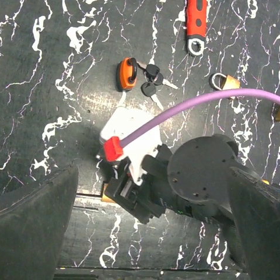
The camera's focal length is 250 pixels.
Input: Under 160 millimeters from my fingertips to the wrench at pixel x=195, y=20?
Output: Nope
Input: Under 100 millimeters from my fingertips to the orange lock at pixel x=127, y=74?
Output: Nope
